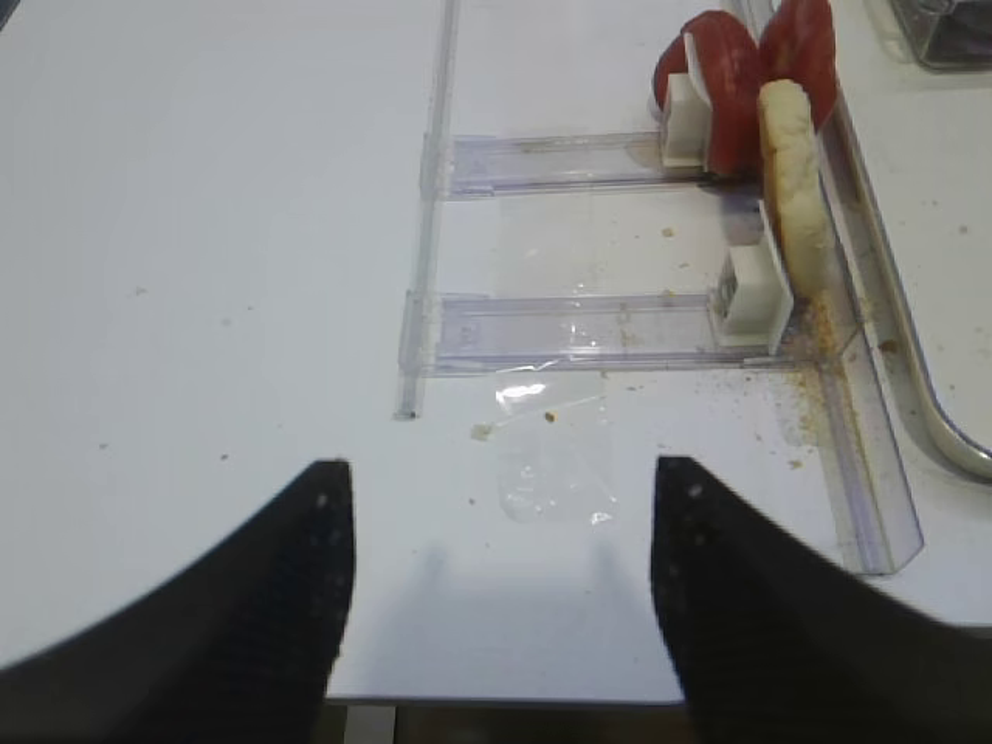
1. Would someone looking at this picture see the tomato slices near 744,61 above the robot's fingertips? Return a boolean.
true
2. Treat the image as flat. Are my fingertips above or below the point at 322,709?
above
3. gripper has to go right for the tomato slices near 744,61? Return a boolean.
true
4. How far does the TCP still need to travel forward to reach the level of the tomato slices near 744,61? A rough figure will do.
~249 millimetres
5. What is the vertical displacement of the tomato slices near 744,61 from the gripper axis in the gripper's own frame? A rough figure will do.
60 millimetres up
